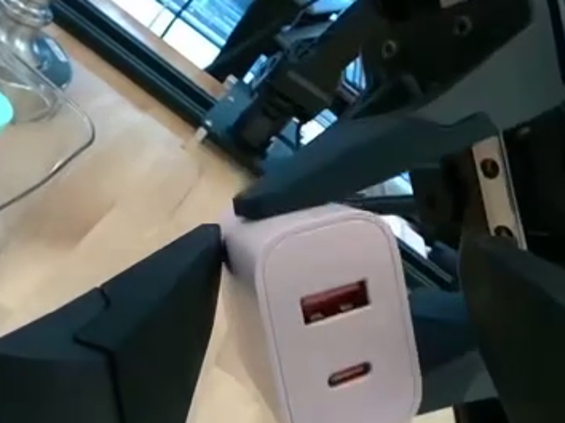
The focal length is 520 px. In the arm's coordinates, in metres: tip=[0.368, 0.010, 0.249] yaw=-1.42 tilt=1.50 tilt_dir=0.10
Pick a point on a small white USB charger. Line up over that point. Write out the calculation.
Small white USB charger: pixel (326, 305)
Going straight down, the gripper lands: below the image
Offset right in the image: about -0.005 m
Offset up in the image: about -0.021 m (measured parallel to the ground, though from here the point appears above the landing spot)
Image right, in the arm's axes = (cos(yaw), sin(yaw)) = (cos(-1.42), sin(-1.42)) = (0.150, -0.989)
Image up, in the arm's axes = (-sin(yaw), cos(yaw)) = (0.989, 0.150)
Move = offset right * image right + offset up * image up = -0.005 * (0.150, -0.989) + (-0.021) * (0.989, 0.150) = (-0.022, 0.002) m
New position = tip + move = (0.368, 0.010) + (-0.022, 0.002) = (0.346, 0.012) m
Distance to move = sqrt((-0.022)^2 + 0.002^2) = 0.022 m
Already lined up (within 0.02 m)? 0.022 >= 0.02, so no
